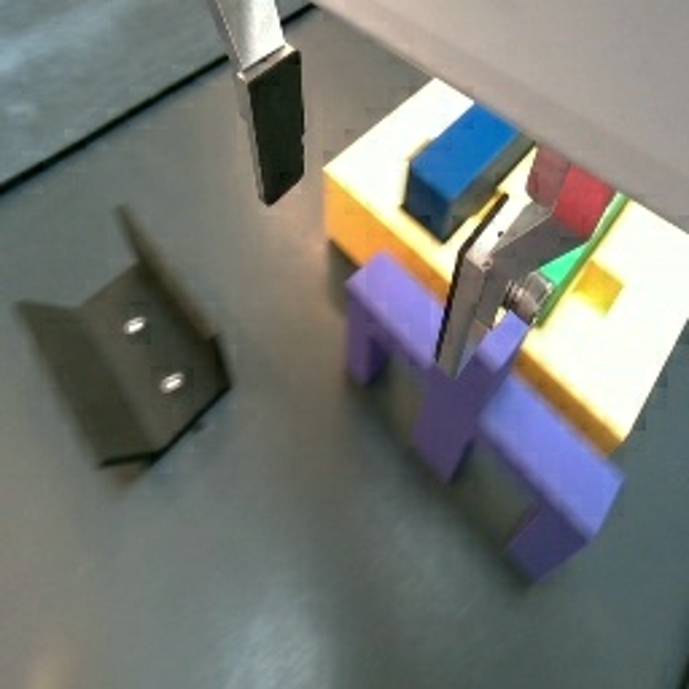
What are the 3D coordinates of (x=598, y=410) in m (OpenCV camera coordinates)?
(0.142, 0.027, 0.225)

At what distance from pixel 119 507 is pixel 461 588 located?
20.8cm

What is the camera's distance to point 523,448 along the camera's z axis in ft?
0.662

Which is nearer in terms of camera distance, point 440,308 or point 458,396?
point 458,396

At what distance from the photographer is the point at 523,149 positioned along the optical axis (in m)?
0.308

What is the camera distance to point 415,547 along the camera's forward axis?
0.813 feet

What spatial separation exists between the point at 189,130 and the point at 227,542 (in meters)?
0.313

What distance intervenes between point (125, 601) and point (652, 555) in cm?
30.7

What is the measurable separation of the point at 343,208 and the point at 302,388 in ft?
0.350

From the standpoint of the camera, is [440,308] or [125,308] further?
[125,308]

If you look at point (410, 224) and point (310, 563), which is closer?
point (310, 563)

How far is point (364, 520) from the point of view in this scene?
25.5 cm

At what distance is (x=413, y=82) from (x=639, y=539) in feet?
1.244

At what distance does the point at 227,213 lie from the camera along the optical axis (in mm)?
368

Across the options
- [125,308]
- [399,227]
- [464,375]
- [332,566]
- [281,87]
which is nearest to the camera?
[281,87]

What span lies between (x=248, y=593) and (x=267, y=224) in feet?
0.728

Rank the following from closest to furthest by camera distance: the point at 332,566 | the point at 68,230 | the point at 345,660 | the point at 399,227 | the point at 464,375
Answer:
the point at 464,375
the point at 345,660
the point at 332,566
the point at 399,227
the point at 68,230

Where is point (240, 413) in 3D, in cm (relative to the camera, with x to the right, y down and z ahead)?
(-6.5, 3.5, 28.6)

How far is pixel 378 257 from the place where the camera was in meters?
0.255

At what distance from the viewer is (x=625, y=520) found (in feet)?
0.837

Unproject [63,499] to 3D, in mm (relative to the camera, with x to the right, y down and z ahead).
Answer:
(-171, 73, 260)

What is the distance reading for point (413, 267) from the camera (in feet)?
0.939

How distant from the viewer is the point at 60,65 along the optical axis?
15.51 inches
